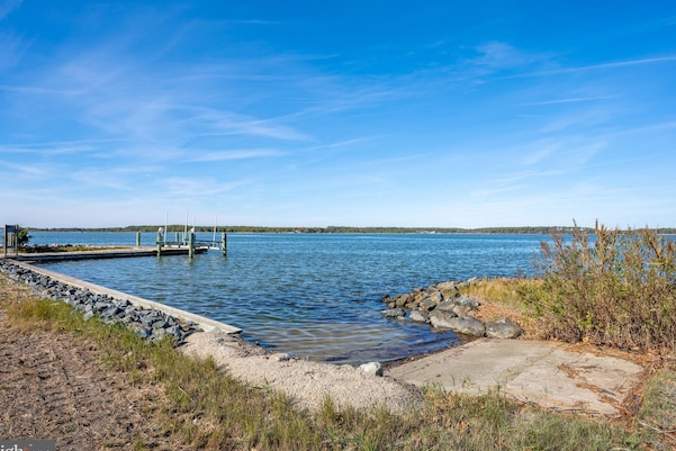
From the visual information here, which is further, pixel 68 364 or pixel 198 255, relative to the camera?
pixel 198 255

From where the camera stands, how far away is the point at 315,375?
611cm

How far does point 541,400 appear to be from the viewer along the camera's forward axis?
18.0ft

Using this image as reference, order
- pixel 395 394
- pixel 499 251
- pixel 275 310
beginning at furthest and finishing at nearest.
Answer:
pixel 499 251, pixel 275 310, pixel 395 394

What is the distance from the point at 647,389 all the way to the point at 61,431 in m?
6.64

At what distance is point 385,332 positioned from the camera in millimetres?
12078

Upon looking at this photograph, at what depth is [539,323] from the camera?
371 inches

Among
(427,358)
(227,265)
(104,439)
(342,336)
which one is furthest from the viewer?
(227,265)

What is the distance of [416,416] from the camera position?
461 centimetres

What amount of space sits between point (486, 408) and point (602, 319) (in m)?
4.81

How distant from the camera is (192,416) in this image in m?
4.63

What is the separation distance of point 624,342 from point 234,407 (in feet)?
23.3

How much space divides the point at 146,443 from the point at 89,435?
1.96 ft

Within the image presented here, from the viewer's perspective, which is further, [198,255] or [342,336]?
[198,255]

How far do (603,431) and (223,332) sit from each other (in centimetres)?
683

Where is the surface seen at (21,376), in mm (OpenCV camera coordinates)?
(-4017, 1919, 5669)

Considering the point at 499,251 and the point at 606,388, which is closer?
the point at 606,388

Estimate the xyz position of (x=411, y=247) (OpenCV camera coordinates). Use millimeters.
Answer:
(11569, 3607, 70764)

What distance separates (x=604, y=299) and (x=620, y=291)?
0.29m

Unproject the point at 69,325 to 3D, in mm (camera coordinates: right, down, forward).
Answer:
(-4901, 1830, 8133)

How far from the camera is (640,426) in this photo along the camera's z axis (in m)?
4.57

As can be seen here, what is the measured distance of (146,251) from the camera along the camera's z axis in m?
39.4

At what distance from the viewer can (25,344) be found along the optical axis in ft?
23.6
